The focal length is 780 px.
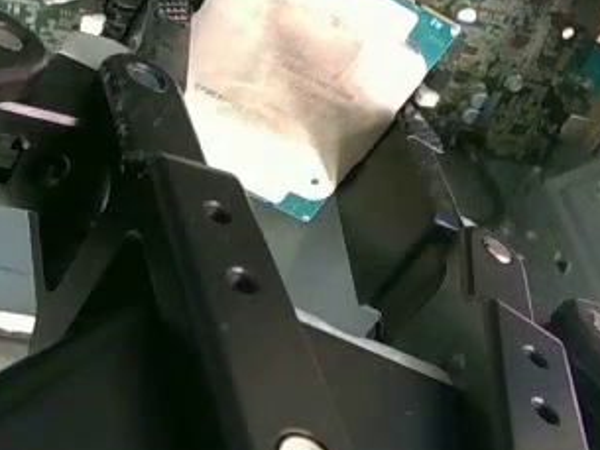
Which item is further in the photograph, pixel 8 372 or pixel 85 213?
pixel 85 213

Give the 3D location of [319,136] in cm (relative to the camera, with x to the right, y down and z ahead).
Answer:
(0.4, -1.7, 14.9)

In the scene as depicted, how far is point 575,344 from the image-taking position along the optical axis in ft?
0.369

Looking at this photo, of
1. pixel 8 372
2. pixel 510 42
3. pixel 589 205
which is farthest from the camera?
pixel 510 42

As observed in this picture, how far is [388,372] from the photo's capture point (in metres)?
0.091

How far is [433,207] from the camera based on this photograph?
12.9 centimetres

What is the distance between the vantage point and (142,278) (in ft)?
0.284

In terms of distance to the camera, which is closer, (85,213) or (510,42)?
(85,213)

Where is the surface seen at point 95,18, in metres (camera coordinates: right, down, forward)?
(-0.083, -0.084, 0.306)

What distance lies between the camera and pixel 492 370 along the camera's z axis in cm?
9.2

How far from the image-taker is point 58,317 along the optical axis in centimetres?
9.9

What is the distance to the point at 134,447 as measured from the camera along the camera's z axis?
2.62 inches

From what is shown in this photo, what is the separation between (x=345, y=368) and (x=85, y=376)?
1.17 inches

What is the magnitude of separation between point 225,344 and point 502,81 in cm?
31.0

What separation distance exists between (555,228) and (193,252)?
268 mm

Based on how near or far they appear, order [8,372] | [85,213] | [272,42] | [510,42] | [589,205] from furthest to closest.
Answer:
[510,42] → [589,205] → [272,42] → [85,213] → [8,372]

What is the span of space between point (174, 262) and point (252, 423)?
0.020m

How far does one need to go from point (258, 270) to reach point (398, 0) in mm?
74

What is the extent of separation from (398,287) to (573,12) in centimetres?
24.5

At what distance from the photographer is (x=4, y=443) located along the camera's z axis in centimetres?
6.1

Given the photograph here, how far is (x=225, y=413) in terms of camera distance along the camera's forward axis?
0.065 metres

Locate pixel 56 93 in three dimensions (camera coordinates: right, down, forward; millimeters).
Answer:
(-34, -18, 105)

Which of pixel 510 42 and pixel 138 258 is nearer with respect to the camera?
pixel 138 258
